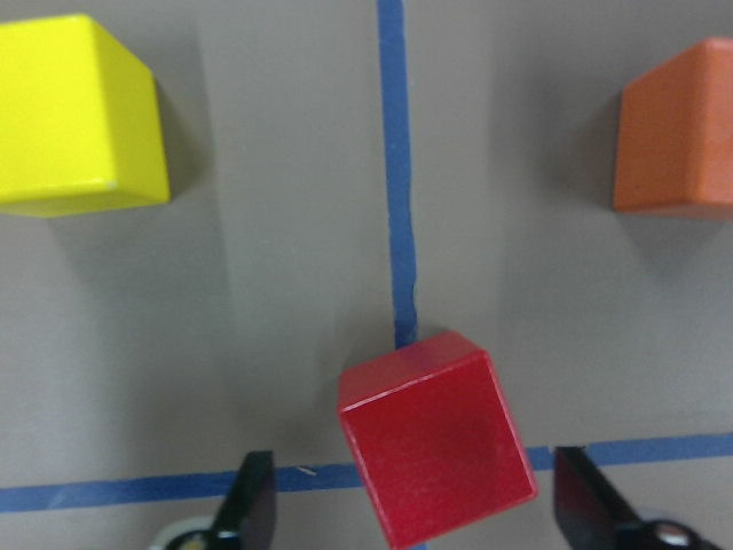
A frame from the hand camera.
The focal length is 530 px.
[request] State the distance between the gripper fingertips and the red block at [441, 458]. [millimeters]
[reply] 10 mm
